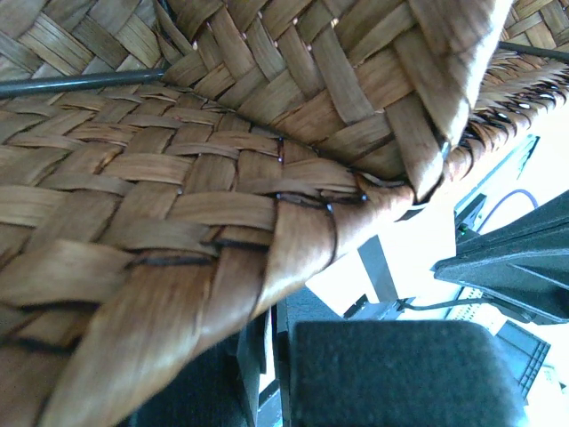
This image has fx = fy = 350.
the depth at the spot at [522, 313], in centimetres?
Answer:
about 20.0 cm
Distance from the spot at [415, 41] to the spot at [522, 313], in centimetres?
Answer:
about 21.1 cm
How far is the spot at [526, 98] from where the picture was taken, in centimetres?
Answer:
about 10.0 cm
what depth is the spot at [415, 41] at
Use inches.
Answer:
about 1.8 in
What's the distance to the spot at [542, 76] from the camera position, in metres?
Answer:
about 0.129 m
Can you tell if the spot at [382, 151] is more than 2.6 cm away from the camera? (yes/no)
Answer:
yes
